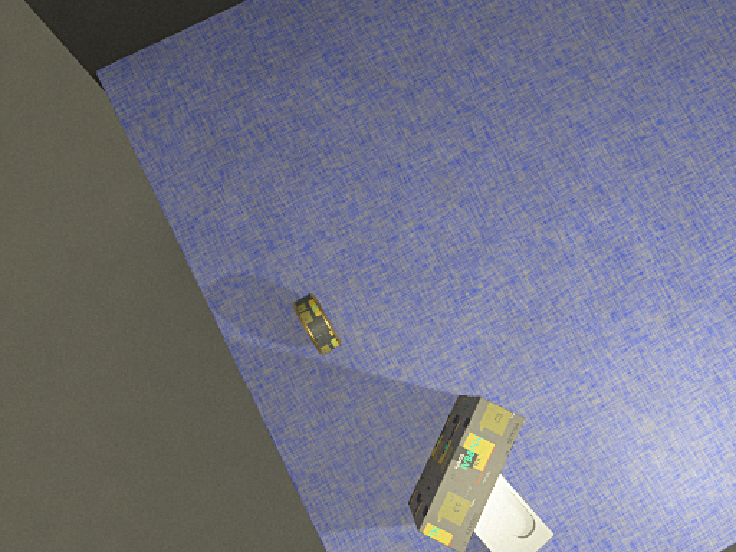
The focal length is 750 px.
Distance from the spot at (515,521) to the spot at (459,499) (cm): 22.6 cm
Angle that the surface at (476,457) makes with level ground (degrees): 0 degrees
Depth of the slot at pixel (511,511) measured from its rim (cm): 1.3 cm
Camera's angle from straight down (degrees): 9 degrees
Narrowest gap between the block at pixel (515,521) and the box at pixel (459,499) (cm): 0.7 cm
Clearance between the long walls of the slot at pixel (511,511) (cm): 3.6 cm
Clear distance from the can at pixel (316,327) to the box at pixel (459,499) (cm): 18.2 cm
